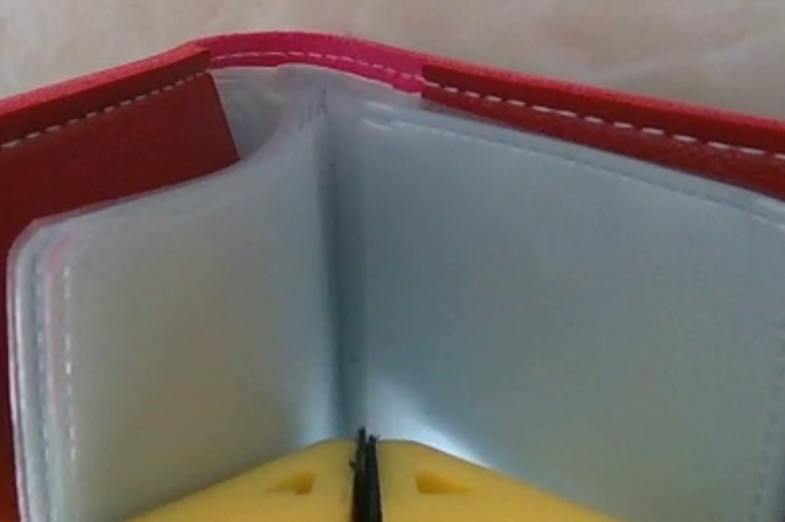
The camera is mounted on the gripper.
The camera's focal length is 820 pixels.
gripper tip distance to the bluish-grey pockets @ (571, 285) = 33 mm
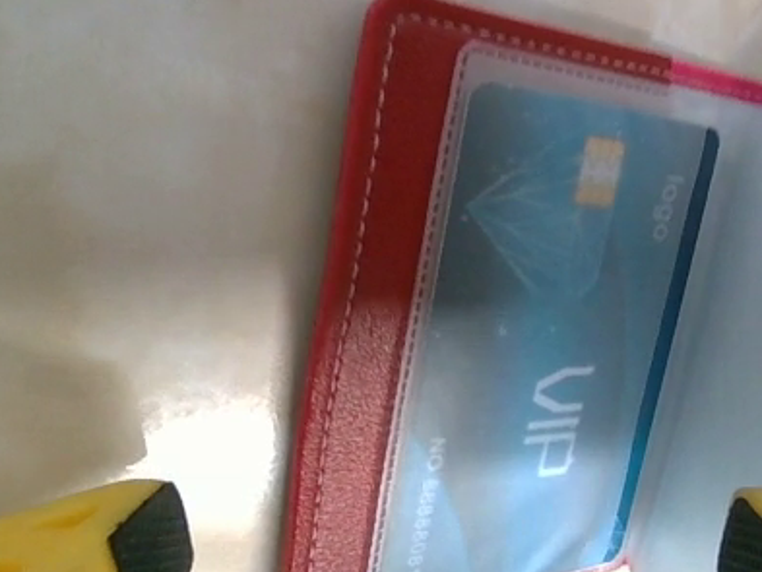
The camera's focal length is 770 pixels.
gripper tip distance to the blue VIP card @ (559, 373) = 42 mm
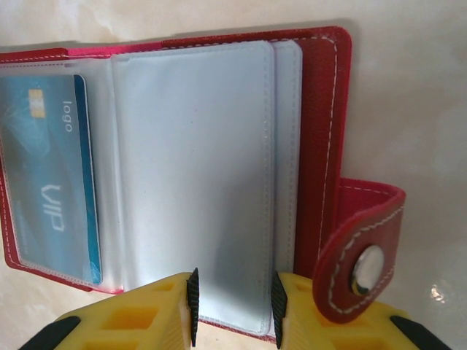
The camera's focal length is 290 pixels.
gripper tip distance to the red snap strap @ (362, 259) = 48 mm
